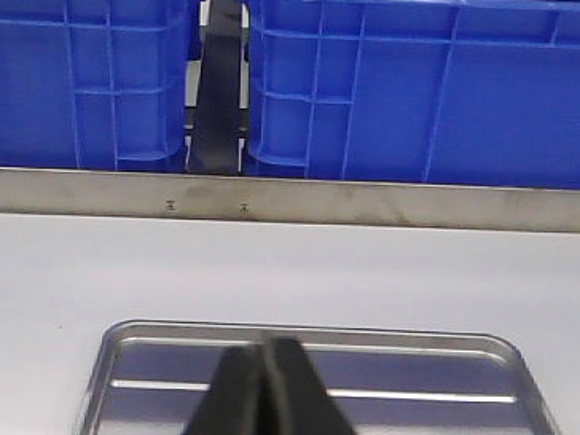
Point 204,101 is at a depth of 710 mm.
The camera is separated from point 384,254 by 575 mm.
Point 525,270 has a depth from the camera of 566 mm.
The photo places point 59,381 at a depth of 423 mm.
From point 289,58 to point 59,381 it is 271 mm.
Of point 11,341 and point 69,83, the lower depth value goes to point 11,341.
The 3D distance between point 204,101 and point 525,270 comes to 316 mm.
